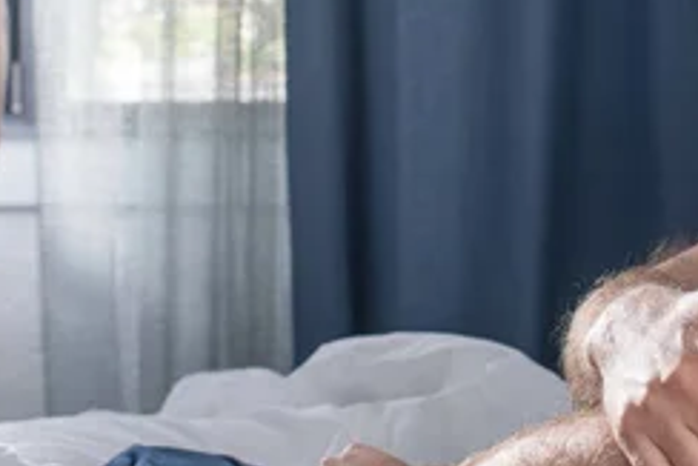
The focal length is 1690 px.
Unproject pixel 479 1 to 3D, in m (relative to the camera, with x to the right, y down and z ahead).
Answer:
(0.25, -0.45, 3.26)

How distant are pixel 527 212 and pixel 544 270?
13 centimetres

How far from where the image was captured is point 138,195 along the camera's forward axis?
329 centimetres

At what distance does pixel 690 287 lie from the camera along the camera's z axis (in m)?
1.49

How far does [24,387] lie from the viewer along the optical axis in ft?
11.2

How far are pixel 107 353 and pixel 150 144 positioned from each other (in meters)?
0.41

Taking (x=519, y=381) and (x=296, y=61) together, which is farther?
(x=296, y=61)

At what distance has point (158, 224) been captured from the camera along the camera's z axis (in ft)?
10.8

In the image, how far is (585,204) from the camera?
331 cm

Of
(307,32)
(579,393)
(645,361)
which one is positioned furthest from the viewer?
(307,32)

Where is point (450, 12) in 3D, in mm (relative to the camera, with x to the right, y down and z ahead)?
(195, -425, 3245)

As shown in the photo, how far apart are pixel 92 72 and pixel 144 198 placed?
0.26 m

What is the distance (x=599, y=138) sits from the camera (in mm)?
3307

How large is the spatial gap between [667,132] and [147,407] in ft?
3.73

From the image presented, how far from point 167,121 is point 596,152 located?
2.74 feet

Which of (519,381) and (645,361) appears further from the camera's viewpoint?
(519,381)

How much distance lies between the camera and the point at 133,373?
10.9 feet

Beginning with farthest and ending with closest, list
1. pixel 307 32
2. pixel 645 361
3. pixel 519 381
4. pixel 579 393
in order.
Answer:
pixel 307 32 → pixel 519 381 → pixel 579 393 → pixel 645 361

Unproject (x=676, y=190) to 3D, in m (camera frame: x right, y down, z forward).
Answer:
(0.64, -0.08, 3.28)

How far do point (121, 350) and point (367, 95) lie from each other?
26.6 inches

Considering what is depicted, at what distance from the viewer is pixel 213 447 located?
5.71 feet

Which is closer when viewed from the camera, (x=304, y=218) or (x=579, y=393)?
(x=579, y=393)

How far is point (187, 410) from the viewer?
2.04 m
